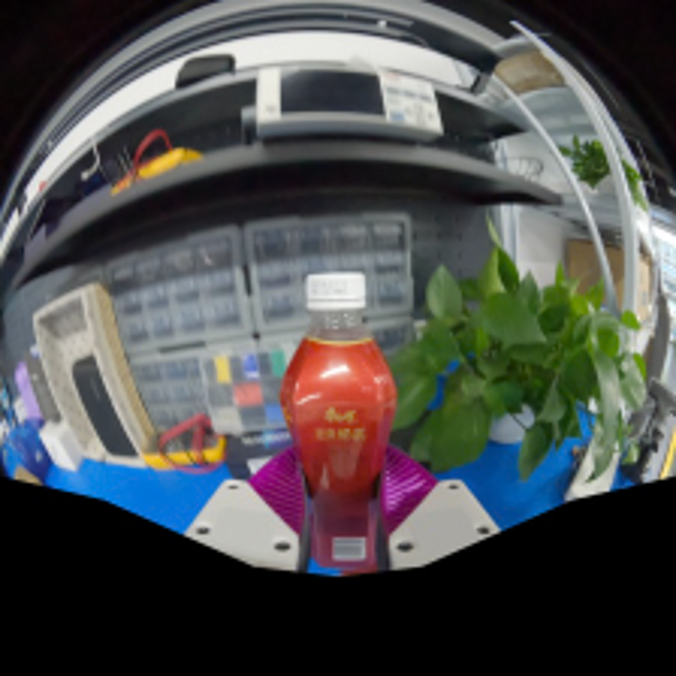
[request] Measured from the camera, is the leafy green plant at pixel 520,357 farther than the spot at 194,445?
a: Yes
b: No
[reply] b
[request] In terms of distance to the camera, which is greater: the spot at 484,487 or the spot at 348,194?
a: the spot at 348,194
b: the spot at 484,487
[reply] a
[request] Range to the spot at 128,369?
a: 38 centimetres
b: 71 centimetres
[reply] a
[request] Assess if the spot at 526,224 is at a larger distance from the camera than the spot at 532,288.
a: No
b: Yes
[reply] b
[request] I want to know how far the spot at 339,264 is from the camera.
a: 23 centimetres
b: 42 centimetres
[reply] b
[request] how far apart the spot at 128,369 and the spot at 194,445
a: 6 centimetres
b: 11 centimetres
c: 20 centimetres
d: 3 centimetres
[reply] c
